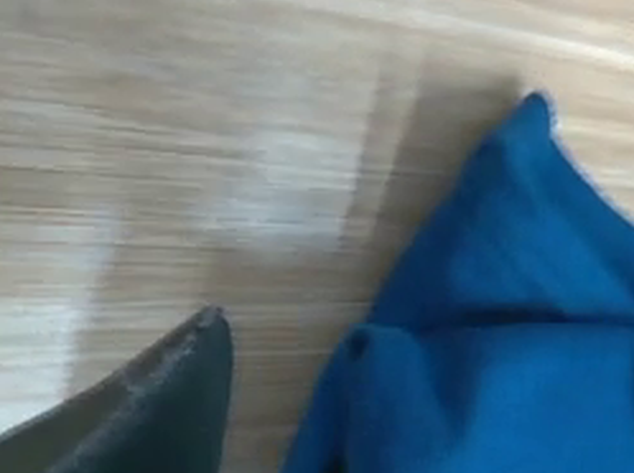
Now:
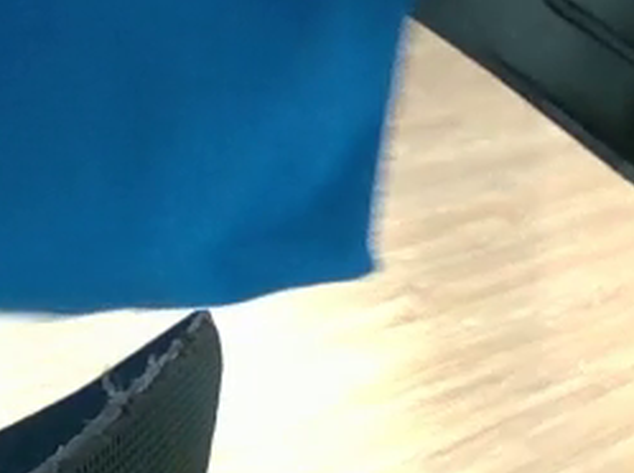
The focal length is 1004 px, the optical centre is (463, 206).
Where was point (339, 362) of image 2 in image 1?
out of view
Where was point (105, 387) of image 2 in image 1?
on the gripper
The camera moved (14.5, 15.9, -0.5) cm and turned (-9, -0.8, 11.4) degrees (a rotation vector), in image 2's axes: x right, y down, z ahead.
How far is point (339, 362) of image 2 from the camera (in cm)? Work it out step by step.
Same point in image 1: out of view, so can't triangulate
Estimated depth ≈ 37.2 cm
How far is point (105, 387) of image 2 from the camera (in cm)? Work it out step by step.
Same point in image 1: it moves with the camera, so can't triangulate
Estimated depth ≈ 10.9 cm
